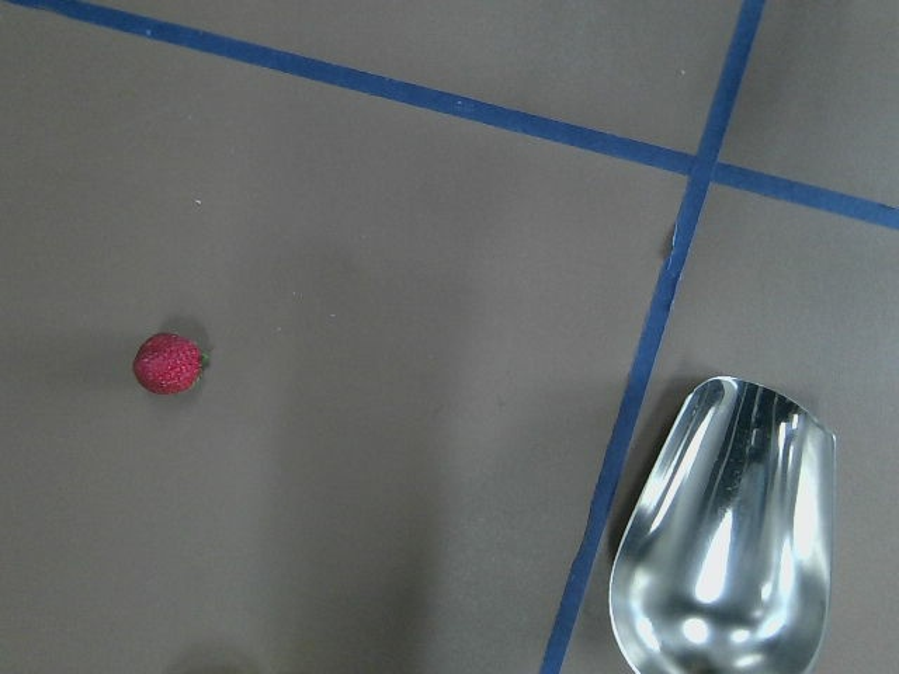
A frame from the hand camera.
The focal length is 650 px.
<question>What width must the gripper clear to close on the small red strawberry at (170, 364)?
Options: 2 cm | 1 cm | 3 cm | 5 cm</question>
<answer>3 cm</answer>
